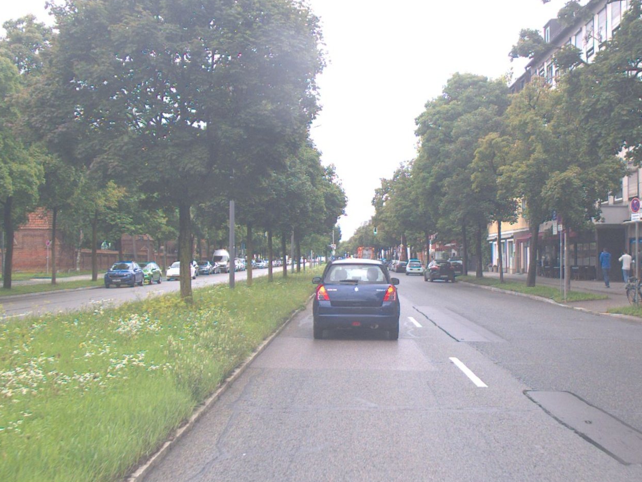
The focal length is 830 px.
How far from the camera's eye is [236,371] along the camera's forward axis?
33.3 ft

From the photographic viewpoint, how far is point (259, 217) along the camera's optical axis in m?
36.3

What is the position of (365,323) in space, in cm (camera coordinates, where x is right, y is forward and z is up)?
(80, 1492, -142)

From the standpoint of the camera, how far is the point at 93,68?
18.3 meters

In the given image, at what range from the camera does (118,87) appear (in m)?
17.9

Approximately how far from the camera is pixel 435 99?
186 feet

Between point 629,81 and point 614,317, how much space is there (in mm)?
7088

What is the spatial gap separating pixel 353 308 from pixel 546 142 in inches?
774

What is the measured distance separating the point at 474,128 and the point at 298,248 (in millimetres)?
20852

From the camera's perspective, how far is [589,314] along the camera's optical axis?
917 inches

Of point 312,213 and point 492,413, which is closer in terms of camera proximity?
point 492,413

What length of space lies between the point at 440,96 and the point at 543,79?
18.8 m

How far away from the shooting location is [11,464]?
4633 mm

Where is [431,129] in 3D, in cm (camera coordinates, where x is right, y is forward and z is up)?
(717, 5366, 690)

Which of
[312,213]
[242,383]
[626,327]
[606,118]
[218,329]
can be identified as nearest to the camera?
[242,383]

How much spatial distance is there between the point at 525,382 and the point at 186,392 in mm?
4670

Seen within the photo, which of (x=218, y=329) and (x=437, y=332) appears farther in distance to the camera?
(x=437, y=332)

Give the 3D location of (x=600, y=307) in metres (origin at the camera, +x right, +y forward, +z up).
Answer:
(9.12, 26.52, -2.05)

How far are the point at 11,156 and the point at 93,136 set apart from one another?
61.9 feet

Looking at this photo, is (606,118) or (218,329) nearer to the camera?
(218,329)

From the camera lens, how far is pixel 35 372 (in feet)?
24.8

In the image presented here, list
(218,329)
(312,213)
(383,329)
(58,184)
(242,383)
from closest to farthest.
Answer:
(242,383), (218,329), (383,329), (312,213), (58,184)

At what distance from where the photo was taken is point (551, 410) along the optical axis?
27.8 ft
